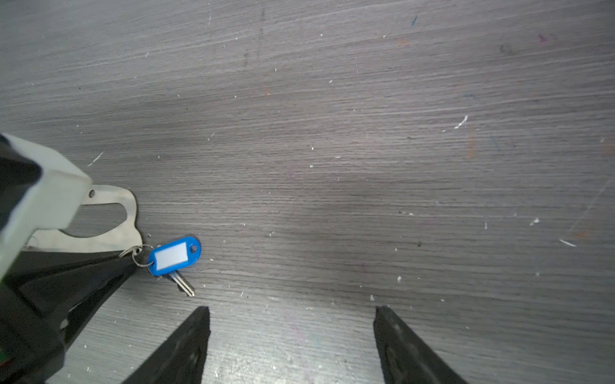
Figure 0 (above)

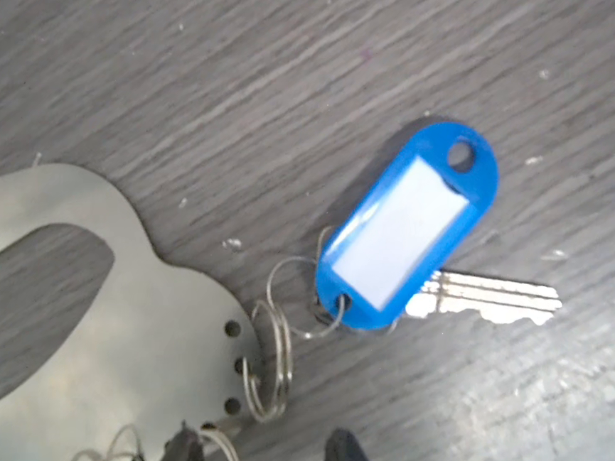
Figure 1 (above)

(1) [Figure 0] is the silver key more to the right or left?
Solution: left
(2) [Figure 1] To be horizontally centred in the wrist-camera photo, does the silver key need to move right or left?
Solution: left
